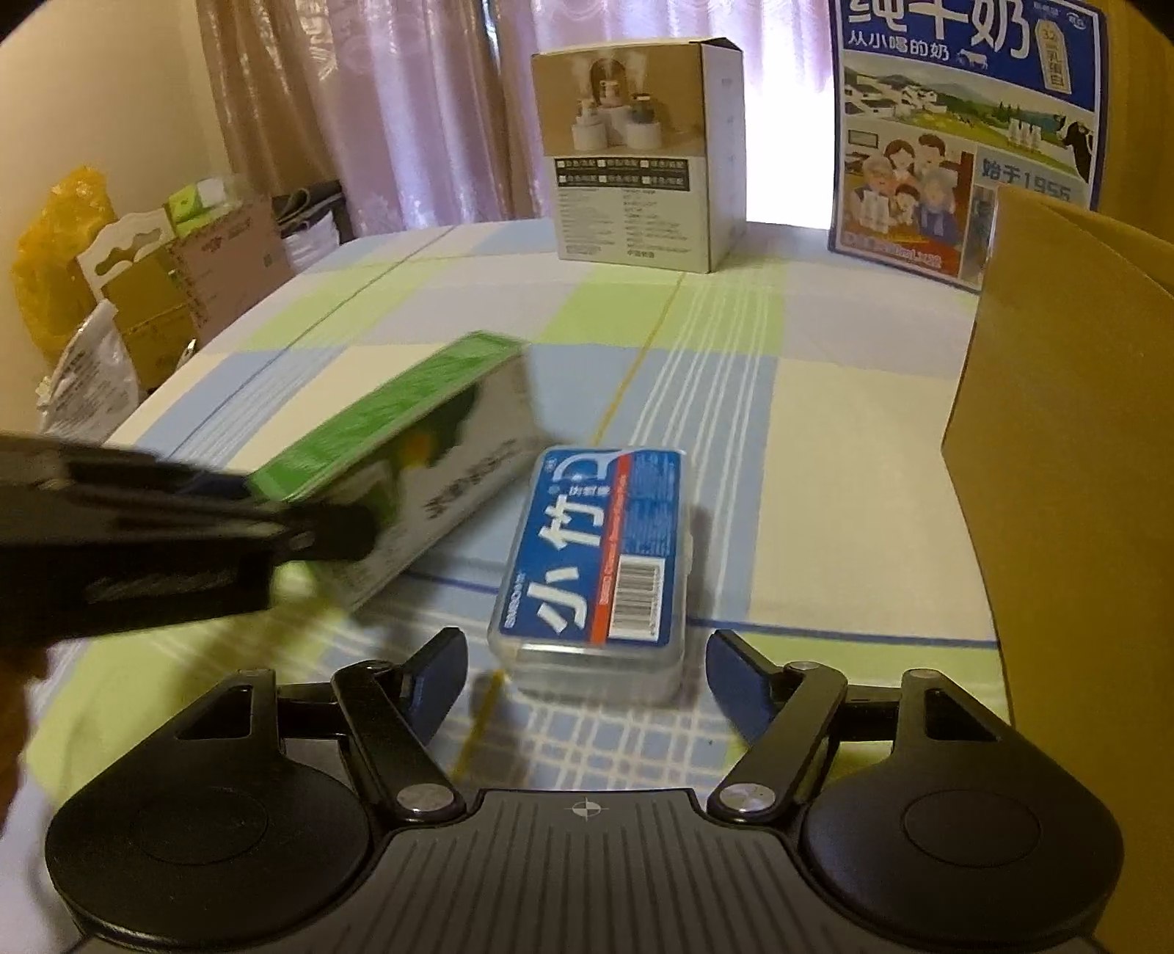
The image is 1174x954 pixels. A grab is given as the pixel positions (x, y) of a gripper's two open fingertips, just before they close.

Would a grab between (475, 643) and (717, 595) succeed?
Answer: Yes

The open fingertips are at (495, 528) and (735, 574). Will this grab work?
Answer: Yes

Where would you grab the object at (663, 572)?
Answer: [[497, 574], [720, 587]]

